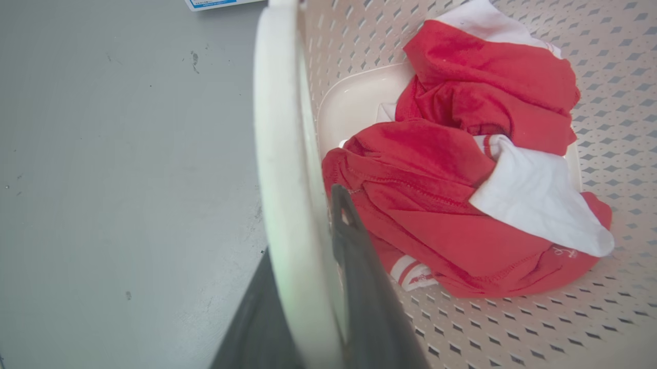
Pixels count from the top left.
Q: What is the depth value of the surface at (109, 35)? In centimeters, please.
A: 43.0 cm
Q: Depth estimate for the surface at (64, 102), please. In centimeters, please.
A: 41.4 cm
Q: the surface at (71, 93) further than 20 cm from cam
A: yes
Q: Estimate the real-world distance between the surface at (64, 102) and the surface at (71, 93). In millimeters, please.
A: 20 mm
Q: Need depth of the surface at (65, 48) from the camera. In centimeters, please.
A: 42.5 cm
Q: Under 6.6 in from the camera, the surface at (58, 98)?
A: no
